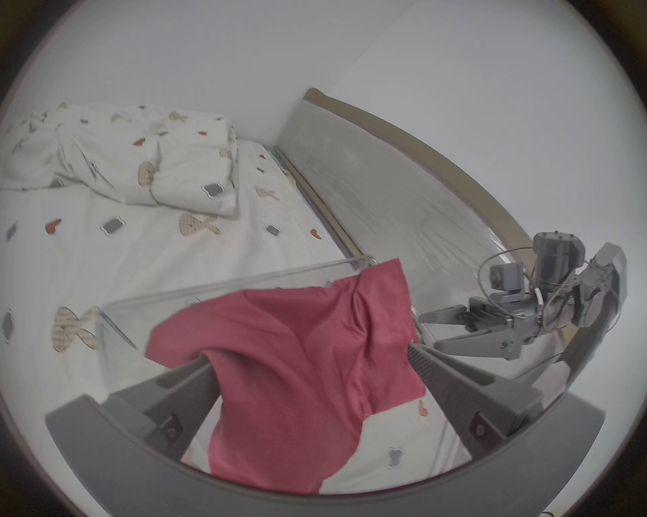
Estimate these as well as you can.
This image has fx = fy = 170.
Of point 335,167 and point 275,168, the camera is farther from point 275,168.
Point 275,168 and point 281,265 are 56 centimeters apart.
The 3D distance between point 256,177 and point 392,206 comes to 46 centimeters.
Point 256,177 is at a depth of 55 centimeters.
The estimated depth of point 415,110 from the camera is 49 centimeters.
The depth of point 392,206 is 45 centimeters.
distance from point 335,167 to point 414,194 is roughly 31 centimeters
